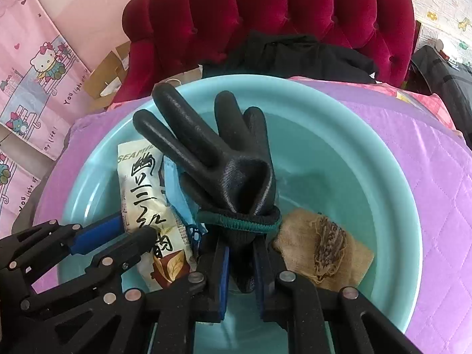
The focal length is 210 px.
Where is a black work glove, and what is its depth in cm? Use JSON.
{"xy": [228, 176], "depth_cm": 10.9}
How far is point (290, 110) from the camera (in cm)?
14.5
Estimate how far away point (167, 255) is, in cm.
14.0
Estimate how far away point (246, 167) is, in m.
0.113
